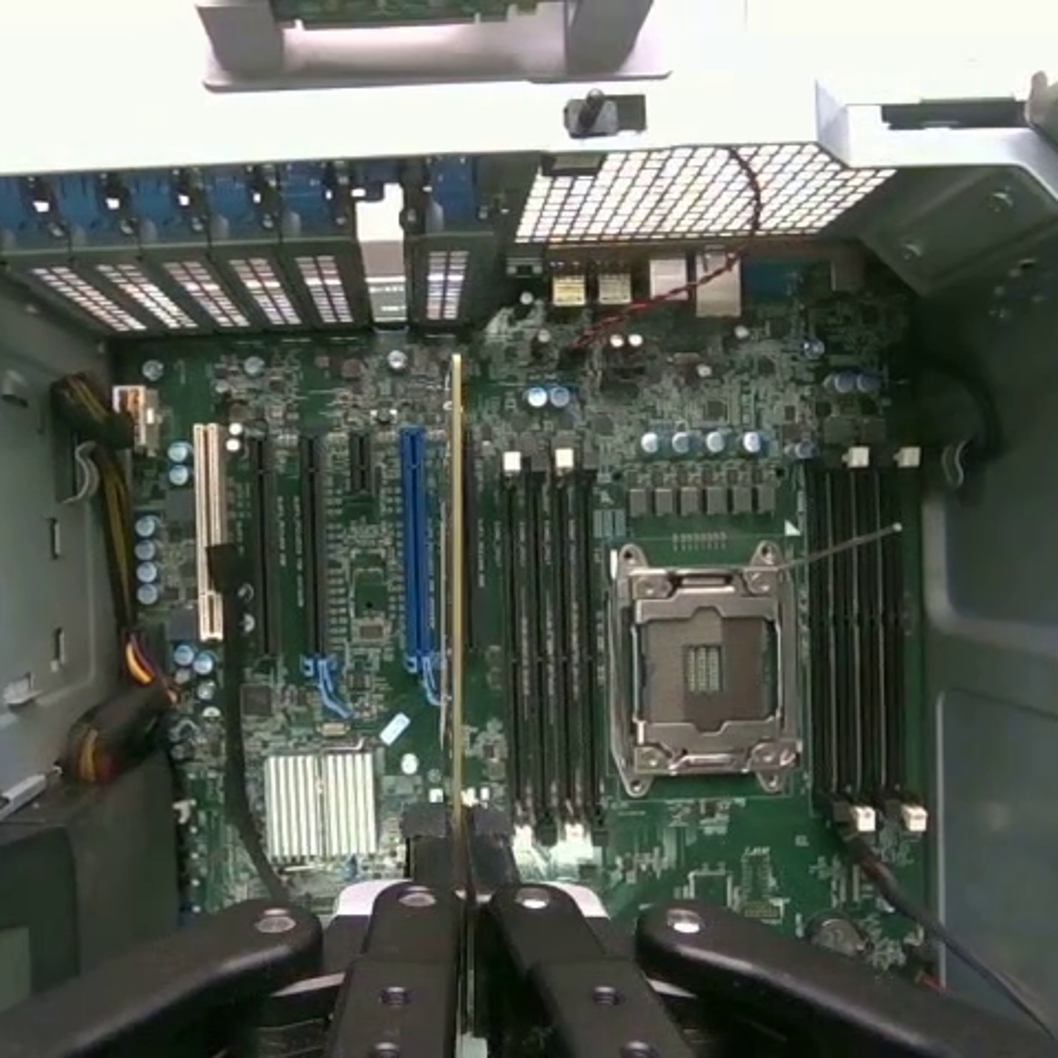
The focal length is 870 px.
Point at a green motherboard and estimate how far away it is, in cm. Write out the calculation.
Pixel: (677, 435)
Endpoints: (168, 640), (917, 610)
Apparent size = sqrt((917 - 168)^2 + (640 - 610)^2) = 750 px
Actual size: about 30.8 cm
Distance from the camera = focal length * actual size / apparent size = 870 * 30.8 / 750 = 35.7 cm
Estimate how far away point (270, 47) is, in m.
0.359
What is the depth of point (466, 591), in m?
0.349
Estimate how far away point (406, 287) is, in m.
0.301
